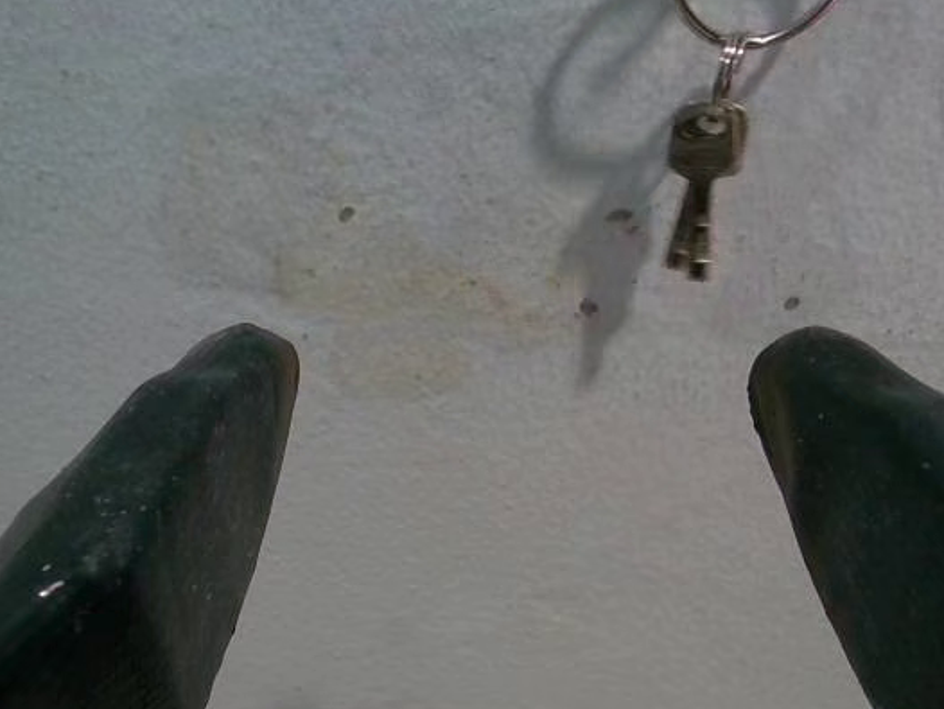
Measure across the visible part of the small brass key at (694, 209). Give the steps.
Actual size ≈ 3.9 cm
Edge pixels: (682, 269), (716, 100)
Size in pixels = sqrt((716 - 682)^2 + (269 - 100)^2) = 172 px
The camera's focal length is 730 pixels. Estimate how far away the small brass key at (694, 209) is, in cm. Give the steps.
Distance from the camera = focal length * actual size / size in pixels = 730 * 3.9 / 172 = 16.6 cm
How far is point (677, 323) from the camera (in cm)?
17.9
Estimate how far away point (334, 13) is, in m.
0.146
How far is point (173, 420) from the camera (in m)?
0.071
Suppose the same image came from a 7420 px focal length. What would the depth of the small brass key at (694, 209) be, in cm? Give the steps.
Distance from the camera = focal length * actual size / size in pixels = 7420 * 3.9 / 172 = 168.2 cm
